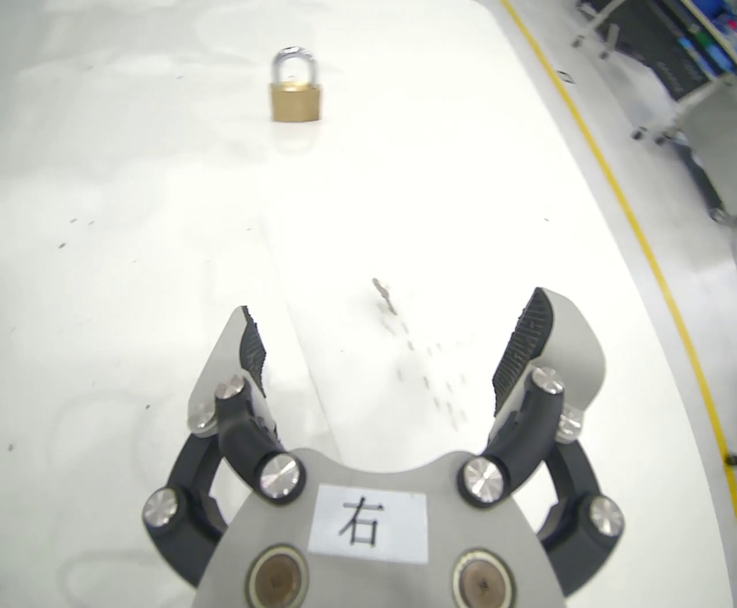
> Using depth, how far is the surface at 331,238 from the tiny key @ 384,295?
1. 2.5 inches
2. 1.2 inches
1. 2.5 inches
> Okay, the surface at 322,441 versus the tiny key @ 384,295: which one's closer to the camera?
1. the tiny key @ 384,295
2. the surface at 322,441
2. the surface at 322,441
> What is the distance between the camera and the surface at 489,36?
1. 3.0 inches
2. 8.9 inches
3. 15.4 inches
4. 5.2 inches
3. 15.4 inches
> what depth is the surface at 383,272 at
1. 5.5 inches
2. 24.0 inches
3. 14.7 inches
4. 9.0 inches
4. 9.0 inches
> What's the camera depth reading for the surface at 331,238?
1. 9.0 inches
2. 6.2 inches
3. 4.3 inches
1. 9.0 inches
